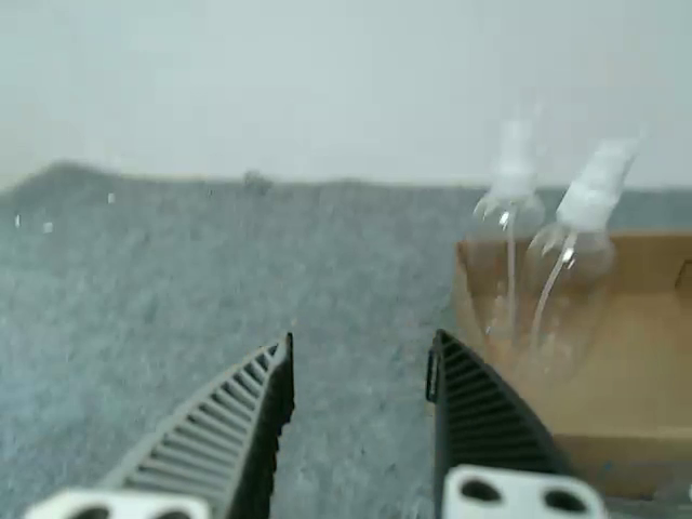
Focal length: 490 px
- At what distance from the camera does the spot at column 346, row 127 appear? Report lengths in m.
- About 0.575 meters.
- The spot at column 247, row 162 vs the spot at column 568, row 67, which is nearer the lens?
- The spot at column 568, row 67.
- Judging from the image, how far is the spot at column 346, row 127 from the spot at column 37, row 156? Report lengths in m.
- About 0.443 meters.
- how far apart the spot at column 568, row 67 and the spot at column 513, row 61
Report lengths in m.
- About 0.055 meters.
